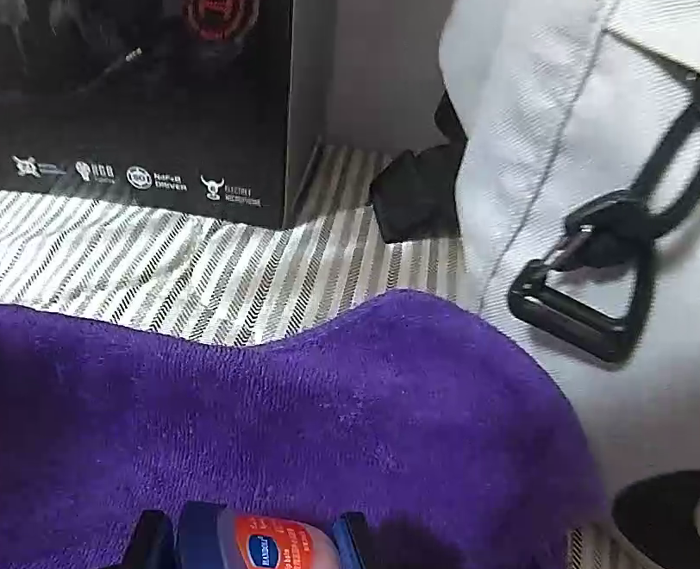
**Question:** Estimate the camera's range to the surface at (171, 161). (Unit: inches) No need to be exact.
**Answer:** 8

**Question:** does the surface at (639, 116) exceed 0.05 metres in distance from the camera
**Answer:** Yes.

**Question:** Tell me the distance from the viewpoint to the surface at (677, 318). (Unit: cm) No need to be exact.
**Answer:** 10

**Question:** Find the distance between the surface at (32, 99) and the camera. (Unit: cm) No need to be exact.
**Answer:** 19

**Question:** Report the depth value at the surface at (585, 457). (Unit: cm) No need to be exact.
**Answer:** 12

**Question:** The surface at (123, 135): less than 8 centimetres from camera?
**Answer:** No.

